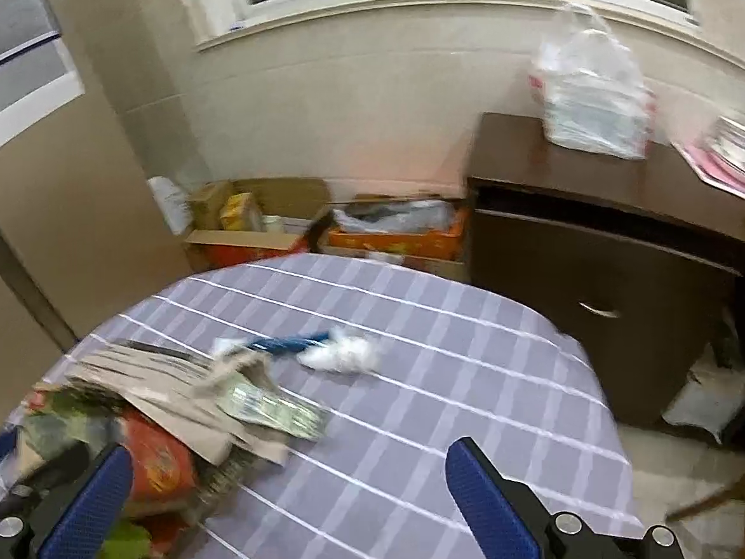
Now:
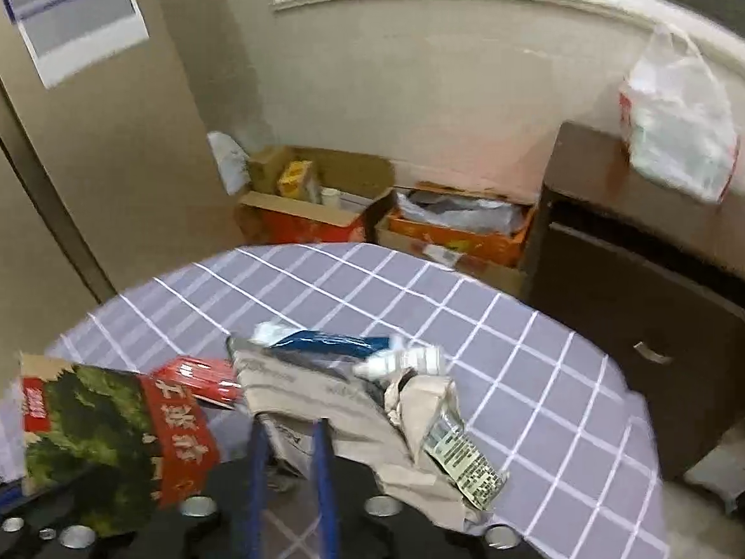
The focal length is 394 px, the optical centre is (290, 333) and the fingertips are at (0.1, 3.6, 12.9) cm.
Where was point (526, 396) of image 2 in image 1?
[464, 354]
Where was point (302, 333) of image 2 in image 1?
[257, 342]
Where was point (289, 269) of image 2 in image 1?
[234, 286]
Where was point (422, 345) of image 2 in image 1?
[361, 329]
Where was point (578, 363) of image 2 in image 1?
[509, 319]
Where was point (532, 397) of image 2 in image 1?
[470, 355]
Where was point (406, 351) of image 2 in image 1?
[344, 333]
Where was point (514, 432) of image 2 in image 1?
[453, 385]
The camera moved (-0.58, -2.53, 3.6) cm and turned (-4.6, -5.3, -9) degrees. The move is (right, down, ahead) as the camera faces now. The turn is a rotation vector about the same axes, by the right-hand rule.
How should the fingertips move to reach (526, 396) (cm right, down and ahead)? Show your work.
Match in image 1: (464, 354)
Lens distortion: too large to triangulate
Depth ≈ 21.8 cm
Right of the camera ≈ 15.2 cm
Down from the camera ≈ 4.0 cm
From the fingertips = (right, down, depth) - fingertips = (15.2, 4.0, 21.8) - (0.1, 3.6, 12.9) = (15.1, 0.4, 8.9) cm
Would closing now pinch that exact spot? no
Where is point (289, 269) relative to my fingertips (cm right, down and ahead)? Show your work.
Match in image 1: (234, 286)
Lens distortion: small
Corrected for the turn = (234, 286) rotated by (4.6, 5.3, 9) degrees = (281, 249)
Disparity in y = 249 - 269 = -20 px
Pixels from centre = 249 - 333 = -84 px
Depth = (focal length * move down - pixels from centre * move ahead) / disparity = (394 * (-2.53) - (-84) * 3.6) / (-20) = (-996.82 - (-302.4)) / (-20) = -694.42 / (-20) = 34.7 cm
Right of the camera = (x - centre x) * depth / focal length = (289 - 290) * 34.7 / 394 = -0.1 cm
Down from the camera = (y - centre y) * depth / focal length = (269 - 333) * 34.7 / 394 = -5.6 cm
From the fingertips = (right, down, depth) - fingertips = (-0.1, -5.6, 34.7) - (0.1, 3.6, 12.9) = (-0.2, -9.2, 21.8) cm
Would closing now pinch that exact spot? no
